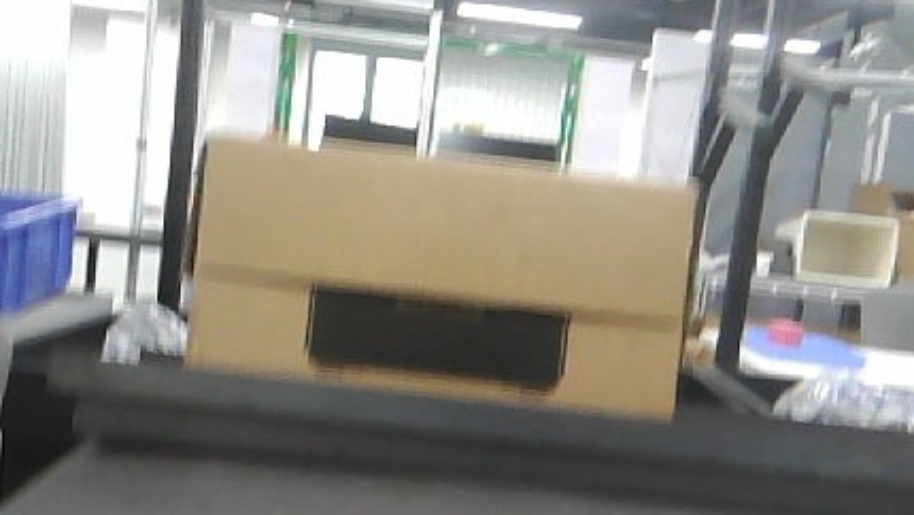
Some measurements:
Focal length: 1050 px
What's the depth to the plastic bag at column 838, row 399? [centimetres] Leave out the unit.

175.5

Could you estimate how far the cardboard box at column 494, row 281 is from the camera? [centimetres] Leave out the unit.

95.9

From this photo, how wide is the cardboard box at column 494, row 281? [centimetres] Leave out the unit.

21.4

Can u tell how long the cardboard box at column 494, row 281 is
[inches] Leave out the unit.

17.8

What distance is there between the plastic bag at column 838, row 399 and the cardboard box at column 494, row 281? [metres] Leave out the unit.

1.034

